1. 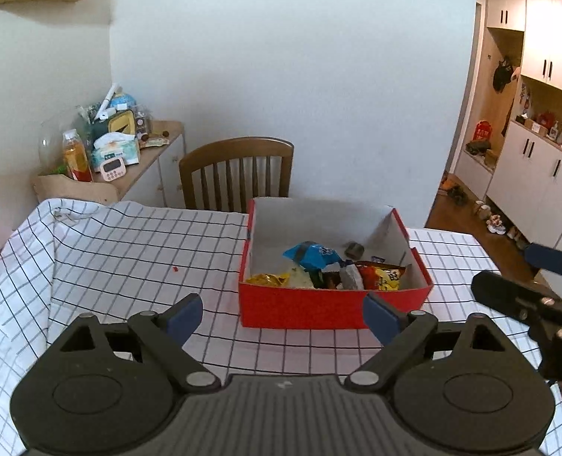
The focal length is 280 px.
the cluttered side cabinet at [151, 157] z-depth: 0.863 m
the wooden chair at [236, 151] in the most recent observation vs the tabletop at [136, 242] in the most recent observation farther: The wooden chair
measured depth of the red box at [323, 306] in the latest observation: 0.366 m
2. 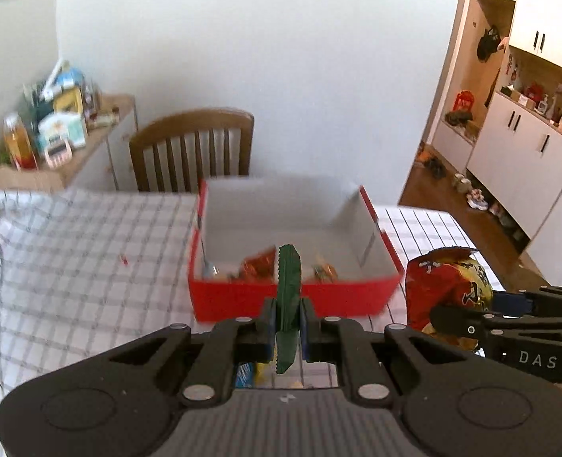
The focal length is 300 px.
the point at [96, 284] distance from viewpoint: 0.418 m
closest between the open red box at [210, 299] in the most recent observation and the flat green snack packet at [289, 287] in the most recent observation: The flat green snack packet
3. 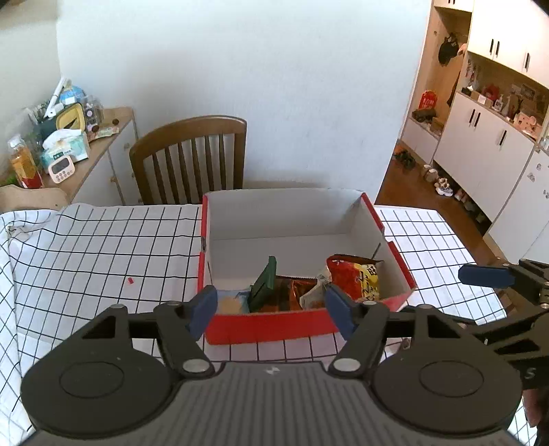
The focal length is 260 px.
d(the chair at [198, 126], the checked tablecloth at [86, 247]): 0.595 m
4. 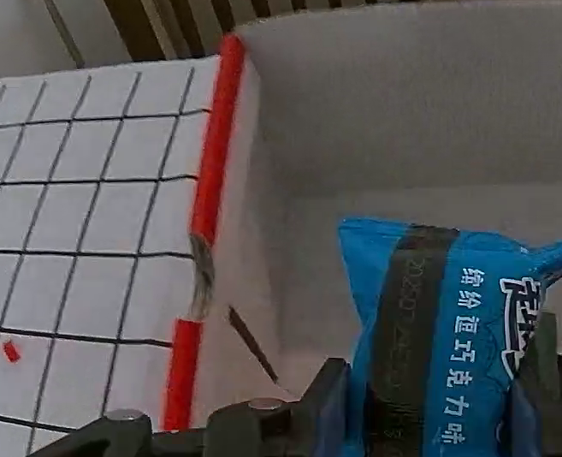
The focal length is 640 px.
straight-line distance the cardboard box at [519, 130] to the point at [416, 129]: 0.047 m
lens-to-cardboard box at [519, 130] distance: 0.272 m
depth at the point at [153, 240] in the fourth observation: 0.331 m
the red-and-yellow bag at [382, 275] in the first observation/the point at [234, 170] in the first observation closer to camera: The red-and-yellow bag at [382, 275] in the first observation
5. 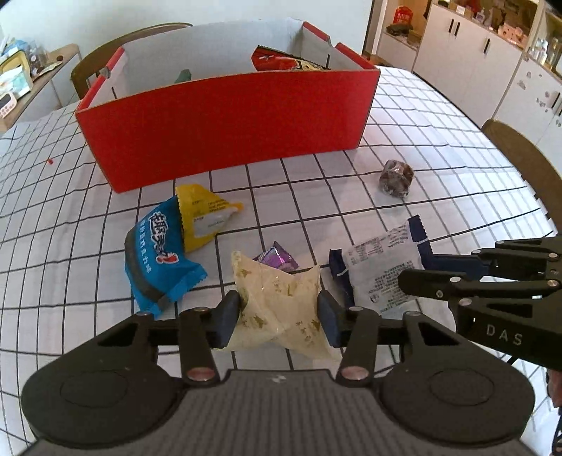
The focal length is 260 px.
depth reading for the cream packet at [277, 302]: 0.140 m
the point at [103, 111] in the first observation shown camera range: 0.835 m
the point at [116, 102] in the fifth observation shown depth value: 0.155 m
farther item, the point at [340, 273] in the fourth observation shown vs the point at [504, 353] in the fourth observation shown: The point at [340, 273] in the fourth observation shown
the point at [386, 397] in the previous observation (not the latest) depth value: 0.133 m
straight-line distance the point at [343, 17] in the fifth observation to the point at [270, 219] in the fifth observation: 1.190 m
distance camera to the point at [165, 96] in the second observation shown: 1.034 m
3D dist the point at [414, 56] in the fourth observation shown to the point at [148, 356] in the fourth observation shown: 0.181 m
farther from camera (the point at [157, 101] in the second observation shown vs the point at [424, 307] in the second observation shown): The point at [157, 101] in the second observation shown
